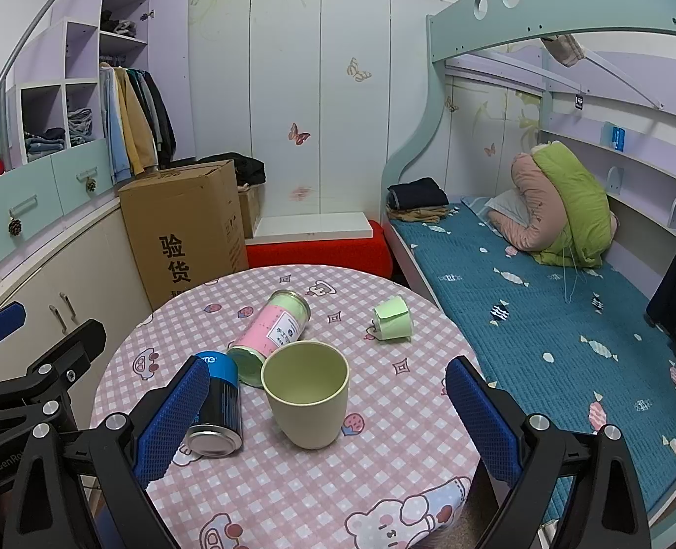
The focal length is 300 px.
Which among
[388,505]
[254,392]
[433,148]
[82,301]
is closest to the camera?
[388,505]

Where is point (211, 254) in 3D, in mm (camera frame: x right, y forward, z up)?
(-514, 1156, 81)

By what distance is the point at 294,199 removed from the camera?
5.957 feet

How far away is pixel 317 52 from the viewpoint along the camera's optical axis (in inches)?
53.73

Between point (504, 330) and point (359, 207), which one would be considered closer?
point (504, 330)

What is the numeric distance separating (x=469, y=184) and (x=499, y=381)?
1.508m

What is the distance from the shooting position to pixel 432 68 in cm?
140.9

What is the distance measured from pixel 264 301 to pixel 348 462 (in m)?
0.336

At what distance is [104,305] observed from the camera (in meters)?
0.915

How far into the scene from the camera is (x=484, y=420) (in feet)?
0.263

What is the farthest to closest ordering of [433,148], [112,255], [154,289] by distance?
[433,148]
[154,289]
[112,255]

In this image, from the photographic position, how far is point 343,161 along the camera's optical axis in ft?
5.645

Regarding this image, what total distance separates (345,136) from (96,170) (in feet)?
4.379

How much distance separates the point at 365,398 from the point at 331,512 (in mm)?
155

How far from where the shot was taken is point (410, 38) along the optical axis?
1336 mm

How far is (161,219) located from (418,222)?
4.206 ft

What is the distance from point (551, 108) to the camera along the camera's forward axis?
58.50 inches

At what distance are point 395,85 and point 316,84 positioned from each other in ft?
1.487

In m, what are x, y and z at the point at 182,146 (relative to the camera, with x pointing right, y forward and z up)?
(-0.906, 1.493, 0.754)

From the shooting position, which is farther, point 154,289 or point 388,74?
point 388,74

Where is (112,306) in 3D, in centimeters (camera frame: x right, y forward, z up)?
(-90.3, 96.6, -12.9)

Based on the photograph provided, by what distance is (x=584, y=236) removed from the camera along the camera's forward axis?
1.067 meters
